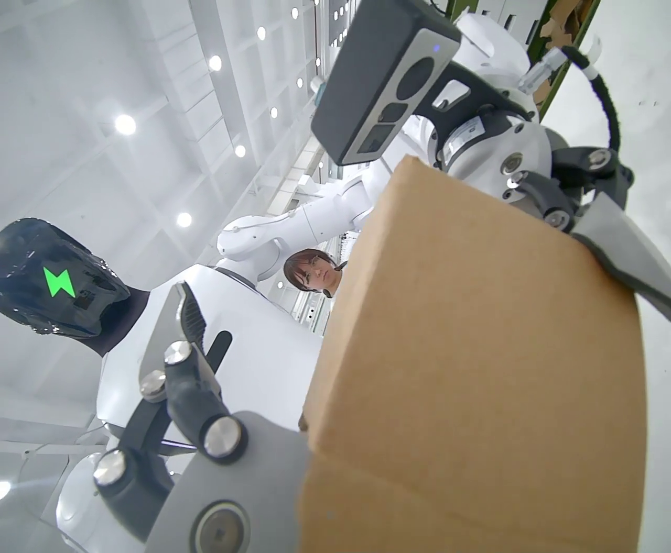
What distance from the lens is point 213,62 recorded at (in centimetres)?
396.5

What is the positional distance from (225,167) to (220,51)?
1879 mm

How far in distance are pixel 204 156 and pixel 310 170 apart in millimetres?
2648

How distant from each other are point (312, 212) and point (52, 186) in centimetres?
412.8

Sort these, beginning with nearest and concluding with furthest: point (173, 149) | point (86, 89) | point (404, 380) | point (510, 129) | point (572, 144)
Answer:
point (404, 380)
point (510, 129)
point (572, 144)
point (86, 89)
point (173, 149)

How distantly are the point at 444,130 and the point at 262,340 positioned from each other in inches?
14.13

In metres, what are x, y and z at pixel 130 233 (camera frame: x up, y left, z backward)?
(0.524, 2.986, -3.790)

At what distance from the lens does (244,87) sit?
180.47 inches

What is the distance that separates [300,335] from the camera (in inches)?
16.97

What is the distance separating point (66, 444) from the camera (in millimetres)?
3439

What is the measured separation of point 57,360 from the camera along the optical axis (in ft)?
10.17

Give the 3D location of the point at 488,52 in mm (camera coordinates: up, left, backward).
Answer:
(158, -122, -164)

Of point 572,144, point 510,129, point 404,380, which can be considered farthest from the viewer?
point 572,144

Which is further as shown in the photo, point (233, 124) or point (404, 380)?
point (233, 124)

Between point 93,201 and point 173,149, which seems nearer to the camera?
point 93,201

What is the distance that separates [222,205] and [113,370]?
5102mm

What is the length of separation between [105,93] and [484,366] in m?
4.75

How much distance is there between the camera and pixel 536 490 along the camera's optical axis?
4.5cm

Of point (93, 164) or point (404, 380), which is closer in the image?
point (404, 380)

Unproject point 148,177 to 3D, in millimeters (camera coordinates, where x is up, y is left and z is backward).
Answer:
(1408, 2732, -3812)

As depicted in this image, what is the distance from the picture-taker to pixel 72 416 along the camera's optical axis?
11.254ft

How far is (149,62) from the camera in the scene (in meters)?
3.33

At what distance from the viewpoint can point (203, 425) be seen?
0.200 feet
